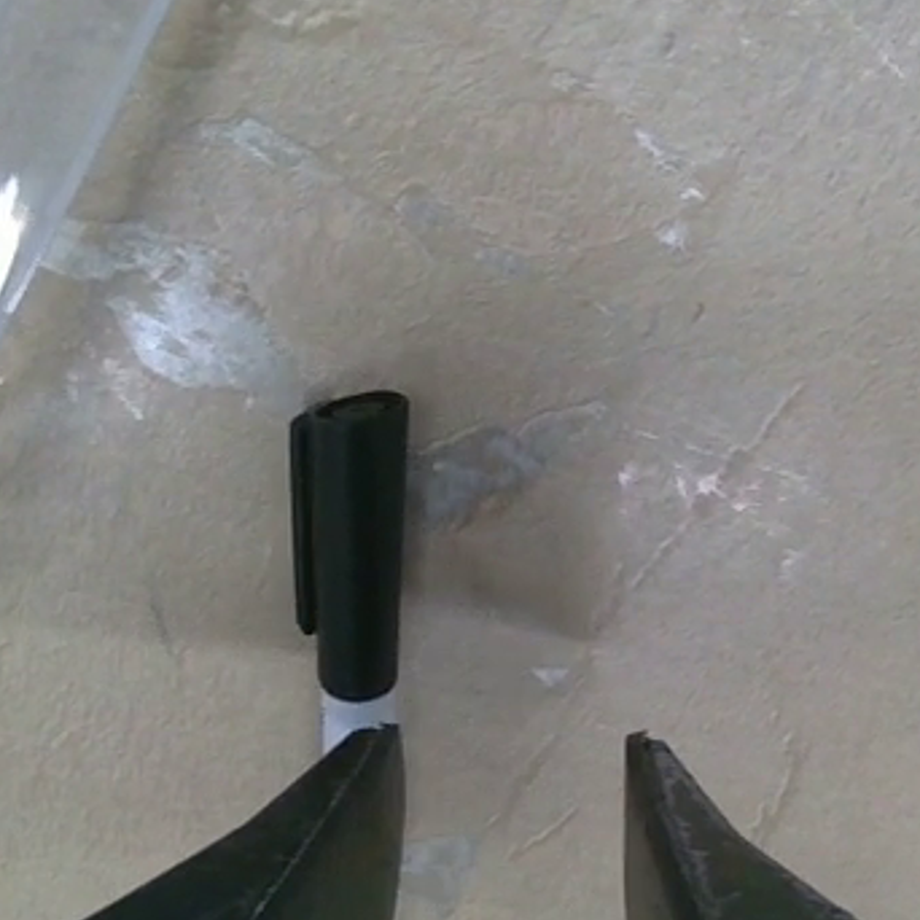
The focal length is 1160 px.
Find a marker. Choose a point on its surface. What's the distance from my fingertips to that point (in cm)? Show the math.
Where the fingertips would meet: pixel (507, 760), depth ≈ 14.8 cm
Marker: pixel (348, 431), depth ≈ 13.8 cm
Forward = object depth − fingertip depth = 13.8 − 14.8 = -1.0 cm
Right of the fingertips ≈ -1.8 cm
Down from the fingertips ≈ -4.1 cm
Distance = √(forward² + right² + down²) = √((-1.0)² + (-1.8)² + (-4.1)²) = 4.6 cm
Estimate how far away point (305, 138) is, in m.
0.129
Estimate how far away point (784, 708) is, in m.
0.176
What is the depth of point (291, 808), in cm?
11.4
